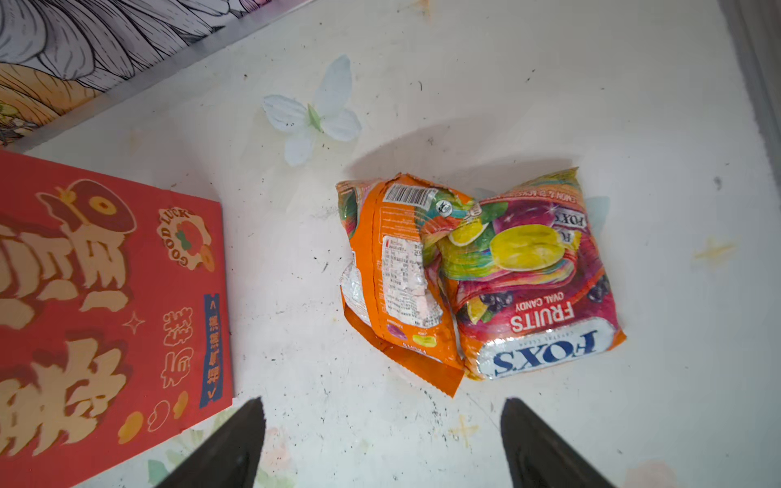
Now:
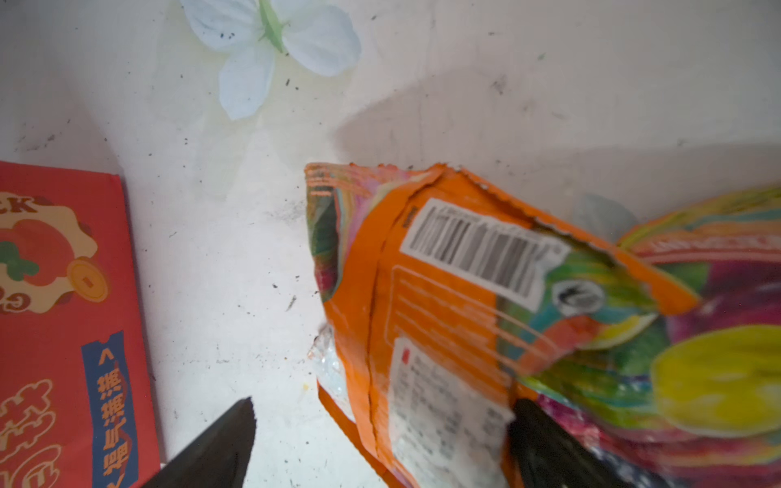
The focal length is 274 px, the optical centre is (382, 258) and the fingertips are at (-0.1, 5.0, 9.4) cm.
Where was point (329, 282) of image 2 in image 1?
[353, 226]
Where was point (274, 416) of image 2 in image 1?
[314, 344]
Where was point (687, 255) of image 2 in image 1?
[498, 199]
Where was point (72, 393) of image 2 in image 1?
[199, 320]
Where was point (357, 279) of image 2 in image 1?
[366, 220]
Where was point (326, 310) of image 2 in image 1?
[352, 242]
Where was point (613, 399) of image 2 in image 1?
[478, 264]
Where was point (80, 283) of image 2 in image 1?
[204, 258]
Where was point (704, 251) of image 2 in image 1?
[505, 197]
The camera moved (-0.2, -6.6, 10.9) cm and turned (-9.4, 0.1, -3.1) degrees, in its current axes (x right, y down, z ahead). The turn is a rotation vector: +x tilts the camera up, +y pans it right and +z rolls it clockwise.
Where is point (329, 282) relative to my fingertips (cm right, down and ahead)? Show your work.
Same point in image 1: (353, 226)
Lens distortion: small
With the camera's turn undone = (353, 226) rotated by (9.4, -0.1, 3.1) degrees = (355, 178)
Shift in y = 178 - 282 = -104 px
Pixels from centre = 178 - 258 = -80 px
Depth = (focal length * move down - pixels from centre * move ahead) / shift = (274 * (-6.6) - (-80) * 10.9) / (-104) = (-1808.4 - (-872)) / (-104) = -936.4 / (-104) = 9.0 cm
Right of the camera = (x - centre x) * depth / focal length = (329 - 382) * 9.0 / 274 = -1.7 cm
Down from the camera = (y - centre y) * depth / focal length = (282 - 258) * 9.0 / 274 = 0.8 cm
Offset = (right, down, depth) - fingertips = (-1.7, 0.8, 9.0) - (-0.1, 5.0, 9.4) = (-1.6, -4.2, -0.4) cm
Would the fingertips close on that exact spot? no
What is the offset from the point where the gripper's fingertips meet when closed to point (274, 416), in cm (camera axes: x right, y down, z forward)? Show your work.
Same point in image 1: (314, 344)
Lens distortion: small
With the camera's turn undone = (314, 344) rotated by (9.4, -0.1, 3.1) degrees = (313, 293)
Shift in y = 293 - 416 = -123 px
Pixels from centre = 293 - 258 = 35 px
Depth = (focal length * move down - pixels from centre * move ahead) / shift = (274 * (-6.6) - 35 * 10.9) / (-123) = (-1808.4 - 381.5) / (-123) = -2189.9 / (-123) = 17.8 cm
Right of the camera ≈ -7.0 cm
Down from the camera ≈ 9.6 cm
Offset = (right, down, depth) - fingertips = (-7.0, 9.6, 17.8) - (-0.1, 5.0, 9.4) = (-6.9, 4.6, 8.4) cm
Would the fingertips close on that exact spot? no
